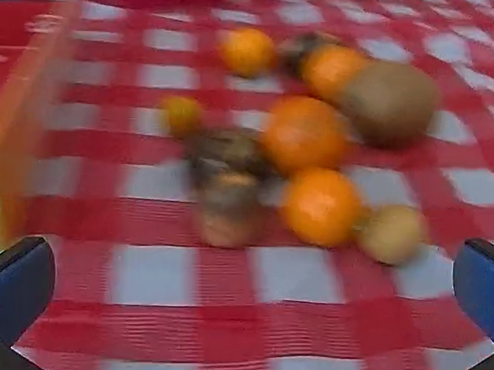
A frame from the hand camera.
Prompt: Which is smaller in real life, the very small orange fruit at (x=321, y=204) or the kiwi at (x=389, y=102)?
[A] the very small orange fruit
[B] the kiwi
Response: [A] the very small orange fruit

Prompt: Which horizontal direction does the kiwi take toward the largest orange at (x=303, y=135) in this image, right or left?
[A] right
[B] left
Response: [B] left

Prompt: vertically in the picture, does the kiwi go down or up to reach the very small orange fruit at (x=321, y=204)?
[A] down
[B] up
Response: [A] down

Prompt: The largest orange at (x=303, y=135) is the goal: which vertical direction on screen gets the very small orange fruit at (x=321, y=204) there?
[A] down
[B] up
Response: [B] up

